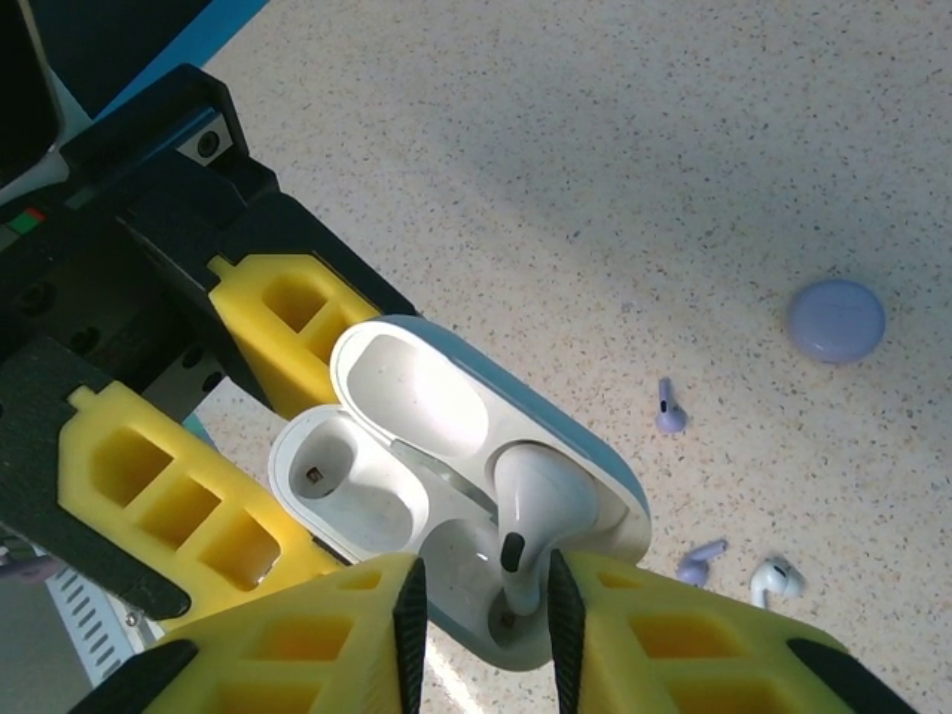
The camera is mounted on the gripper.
1. How should I move, left or right, to get my gripper in line with the charging case @ (384,472)? Reply in plain English.
In the photo, the charging case @ (384,472) is found to the left of the gripper.
2. left/right + up/down from the gripper axis to the earbud @ (546,497)
No need to be exact. Reply in plain English.
Depth aside, aligning with the earbud @ (546,497) needs a move of 9 mm right and 14 mm up.
3. In the gripper's own coordinates, how far up or down is the charging case @ (384,472) from its approach axis? No need to be exact. Reply in plain English.
On the wrist cam picture, the charging case @ (384,472) is away from where the fingers aim, vertically, by 9 mm up.
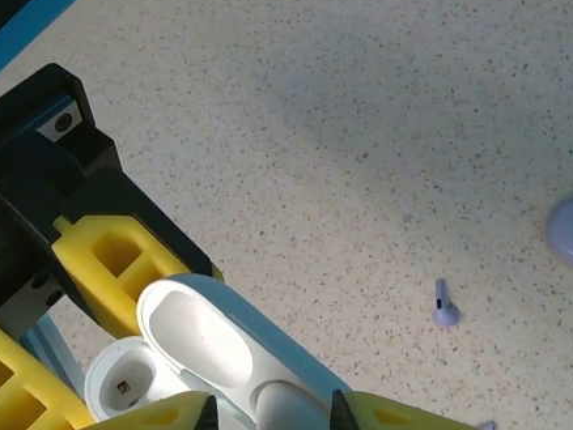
4. How should I move, left or right, to get my gripper in line with the earbud @ (445,315)? Reply in plain English.
In the photo, the earbud @ (445,315) is found to the right of the gripper.
5. left/right + up/down from the gripper axis to the charging case @ (204,341)
No need to be exact. Reply in plain English.
Depth aside, aligning with the charging case @ (204,341) needs a move of 15 mm left and 0 mm up.
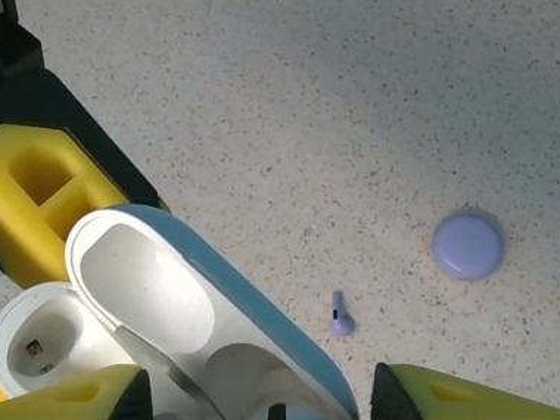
6. How should I move, left or right, to get my gripper in line with the earbud @ (344,326)? Reply in plain English.
In the photo, the earbud @ (344,326) is found to the right of the gripper.
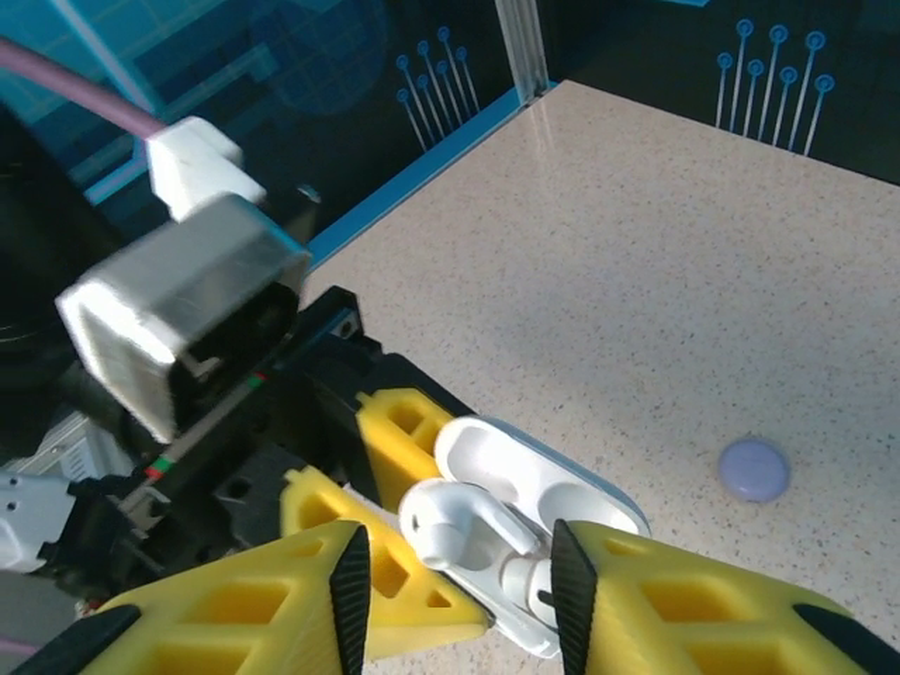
7. How should I move, left or right, to get my gripper in line with the purple disc @ (754,471)? Reply in plain English.
In the photo, the purple disc @ (754,471) is found to the right of the gripper.
